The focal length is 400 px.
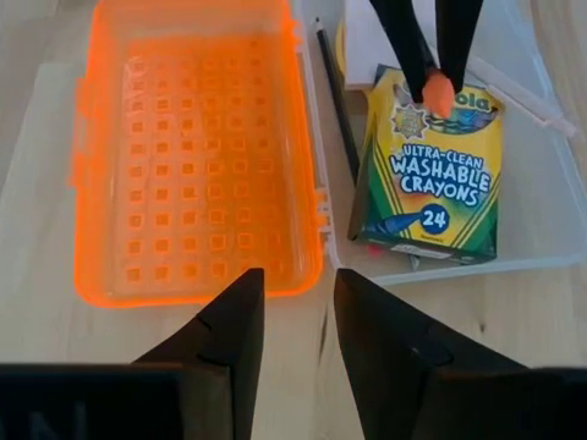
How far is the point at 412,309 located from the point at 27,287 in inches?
10.52

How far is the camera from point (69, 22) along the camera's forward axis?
1.050 feet

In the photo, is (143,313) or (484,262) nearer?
(484,262)

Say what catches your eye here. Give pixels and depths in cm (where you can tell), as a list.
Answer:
- clear case (553, 208)
- crayon box (433, 165): 22.0 cm

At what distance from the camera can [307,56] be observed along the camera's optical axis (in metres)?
0.26

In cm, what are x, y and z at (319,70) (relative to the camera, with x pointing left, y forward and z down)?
(-1.8, 28.6, -10.7)

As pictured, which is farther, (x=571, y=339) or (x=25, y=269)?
(x=25, y=269)

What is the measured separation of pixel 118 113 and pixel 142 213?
77 millimetres

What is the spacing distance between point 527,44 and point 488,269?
0.17 m

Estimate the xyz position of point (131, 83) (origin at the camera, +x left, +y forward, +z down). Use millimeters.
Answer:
(120, 283, -100)

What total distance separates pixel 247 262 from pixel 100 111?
0.449 ft

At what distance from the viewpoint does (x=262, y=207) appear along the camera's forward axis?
0.837 feet

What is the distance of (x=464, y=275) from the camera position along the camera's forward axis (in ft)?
0.79

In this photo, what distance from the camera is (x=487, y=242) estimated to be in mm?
216

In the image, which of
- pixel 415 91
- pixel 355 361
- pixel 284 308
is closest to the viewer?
pixel 355 361

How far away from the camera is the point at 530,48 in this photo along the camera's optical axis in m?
0.28

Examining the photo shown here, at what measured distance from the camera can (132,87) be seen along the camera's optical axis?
282mm

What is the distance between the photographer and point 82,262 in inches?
8.63
